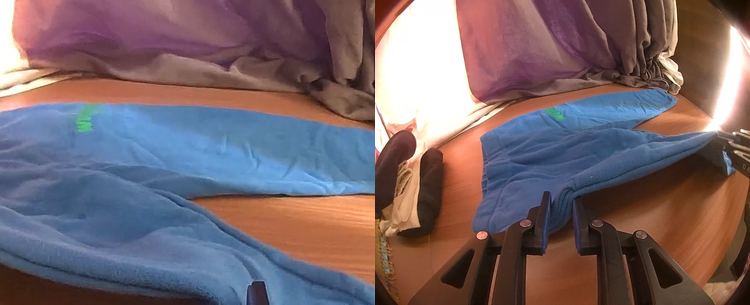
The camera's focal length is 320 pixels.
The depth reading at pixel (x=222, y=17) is 48.1 cm.
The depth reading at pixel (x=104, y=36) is 47.9 cm.
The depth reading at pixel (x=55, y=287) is 20.7 cm.
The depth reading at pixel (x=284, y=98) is 47.9 cm.
